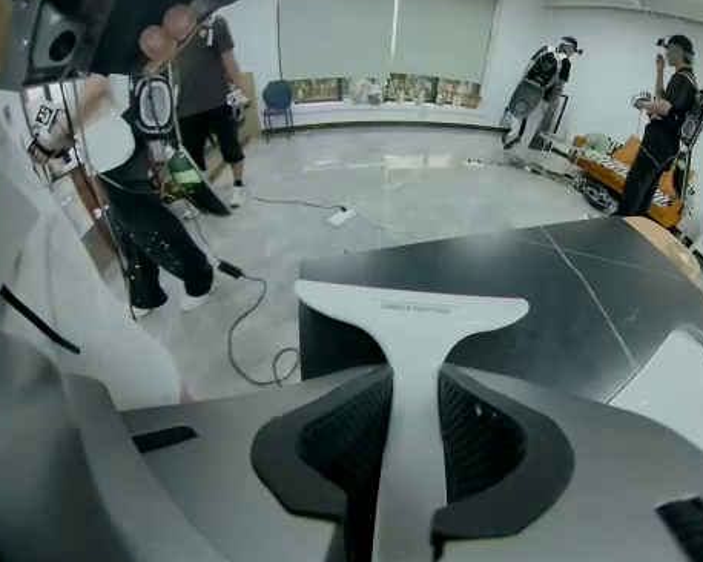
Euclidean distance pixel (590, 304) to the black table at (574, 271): 4.2 centimetres.
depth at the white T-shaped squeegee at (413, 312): 12.3 centimetres.
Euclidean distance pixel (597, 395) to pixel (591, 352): 3.3 centimetres.
